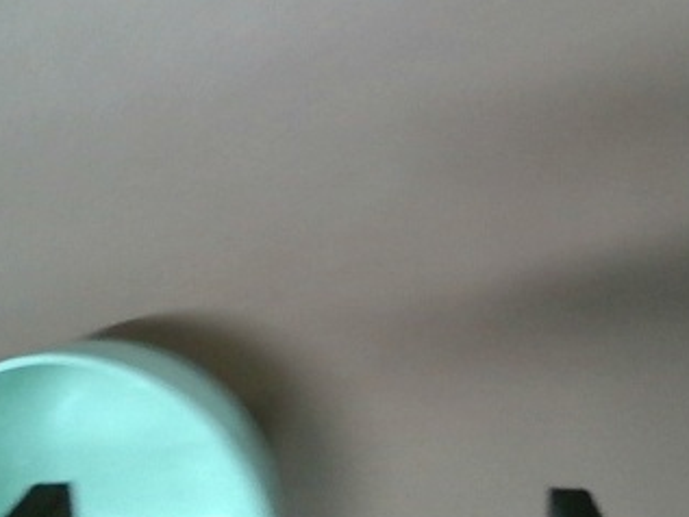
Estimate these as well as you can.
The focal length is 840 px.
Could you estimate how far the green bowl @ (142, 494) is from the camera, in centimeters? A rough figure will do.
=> Approx. 33 centimeters.
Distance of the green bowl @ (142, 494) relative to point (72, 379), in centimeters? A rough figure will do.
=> Approx. 5 centimeters.
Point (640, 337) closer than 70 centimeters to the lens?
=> Yep.
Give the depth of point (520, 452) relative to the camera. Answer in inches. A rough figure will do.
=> Approx. 13 inches.
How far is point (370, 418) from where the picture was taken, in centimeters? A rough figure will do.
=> Approx. 33 centimeters.
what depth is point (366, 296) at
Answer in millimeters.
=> Approx. 311 millimeters.
